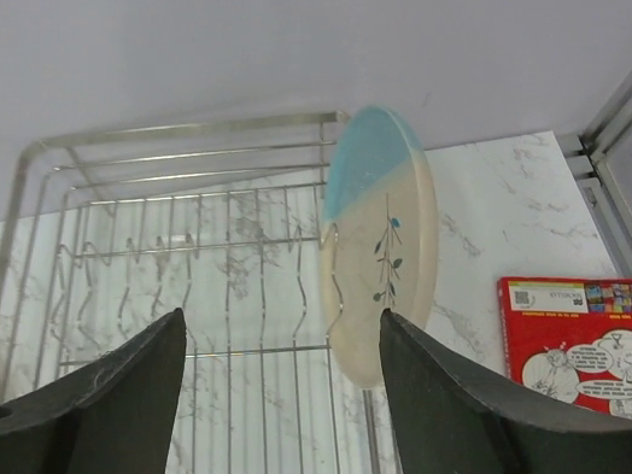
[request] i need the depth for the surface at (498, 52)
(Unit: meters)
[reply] It's about 0.424 m away.
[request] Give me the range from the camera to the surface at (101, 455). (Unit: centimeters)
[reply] I'd estimate 7.8 cm.
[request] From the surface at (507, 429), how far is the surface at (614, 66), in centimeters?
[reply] Around 51.4 cm, point to point.
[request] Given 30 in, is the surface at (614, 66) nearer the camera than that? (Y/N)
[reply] Y
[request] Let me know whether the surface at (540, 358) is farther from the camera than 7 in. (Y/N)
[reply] Y
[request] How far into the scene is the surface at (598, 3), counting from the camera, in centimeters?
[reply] Roughly 39.5 cm.
